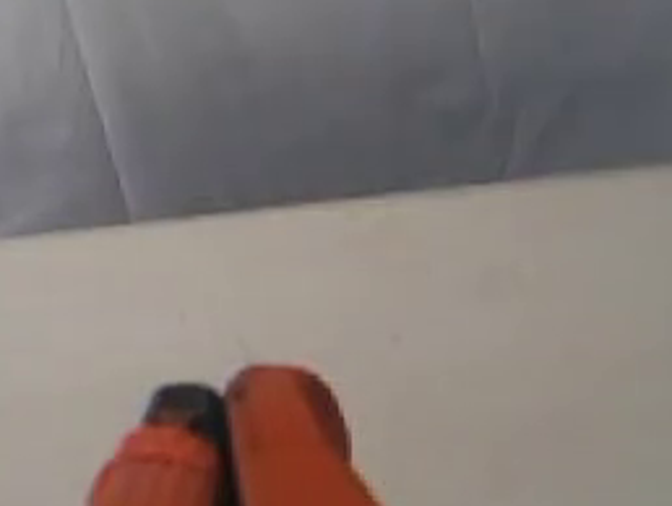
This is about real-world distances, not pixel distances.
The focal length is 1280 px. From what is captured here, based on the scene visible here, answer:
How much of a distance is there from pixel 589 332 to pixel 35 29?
43.1cm

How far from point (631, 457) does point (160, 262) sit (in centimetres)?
28.7

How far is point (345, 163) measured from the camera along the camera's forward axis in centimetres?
84.7

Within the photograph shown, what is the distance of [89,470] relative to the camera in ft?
1.781

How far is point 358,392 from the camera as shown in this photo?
0.561 metres

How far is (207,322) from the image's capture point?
0.631m

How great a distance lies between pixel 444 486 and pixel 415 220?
21.4cm

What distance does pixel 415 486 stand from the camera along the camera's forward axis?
50.4 cm

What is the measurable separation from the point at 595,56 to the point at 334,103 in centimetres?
16.3

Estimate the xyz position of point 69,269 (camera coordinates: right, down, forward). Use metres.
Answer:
(-0.147, 0.010, 0.702)

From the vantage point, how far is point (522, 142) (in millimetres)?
826

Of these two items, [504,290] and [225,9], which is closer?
[504,290]

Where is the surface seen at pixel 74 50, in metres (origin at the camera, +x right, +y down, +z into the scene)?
(-0.172, -0.132, 0.825)

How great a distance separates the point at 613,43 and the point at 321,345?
0.306 m

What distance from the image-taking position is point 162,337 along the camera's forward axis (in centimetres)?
62.5

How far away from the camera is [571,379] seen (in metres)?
0.547

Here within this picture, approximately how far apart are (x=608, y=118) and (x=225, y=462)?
73.8cm

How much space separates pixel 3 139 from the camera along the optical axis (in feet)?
2.838

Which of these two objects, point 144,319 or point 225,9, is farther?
point 225,9

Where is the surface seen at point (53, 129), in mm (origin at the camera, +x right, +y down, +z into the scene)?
(-192, -84, 857)
